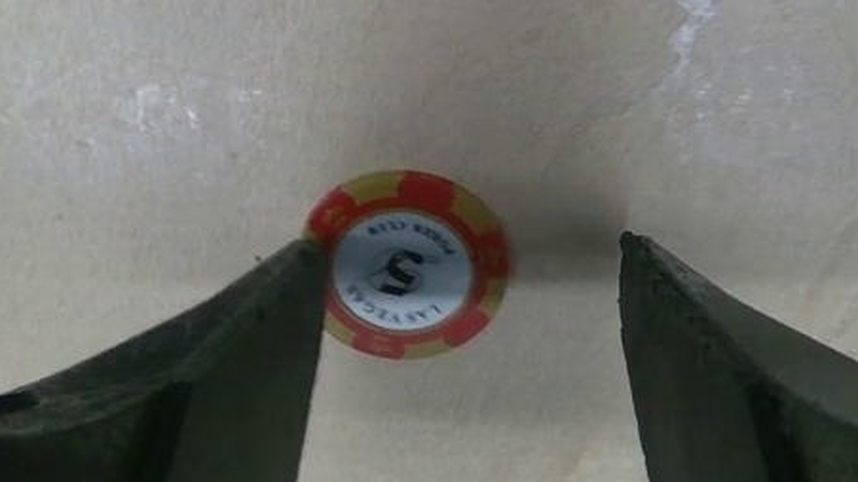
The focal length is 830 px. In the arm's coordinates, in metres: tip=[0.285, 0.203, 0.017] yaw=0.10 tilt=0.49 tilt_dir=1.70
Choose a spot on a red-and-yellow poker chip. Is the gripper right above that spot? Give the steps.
Red-and-yellow poker chip: at (407, 230)
Spot straight below the gripper: (470, 248)
Offset right in the image ≈ -0.012 m
Offset up in the image ≈ 0.004 m
Image right, in the arm's axes = (cos(yaw), sin(yaw)) = (cos(0.10), sin(0.10)) = (0.995, 0.100)
Image up, in the arm's axes = (-sin(yaw), cos(yaw)) = (-0.100, 0.995)
Move = offset right · image right + offset up · image up = -0.012 · (0.995, 0.100) + 0.004 · (-0.100, 0.995) = (-0.012, 0.003) m
New position = tip + move = (0.285, 0.203) + (-0.012, 0.003) = (0.273, 0.206) m
Distance to move = √((-0.012)² + 0.003²) = 0.012 m
Lined up (within 0.02 m)? 0.012 < 0.02, so yes
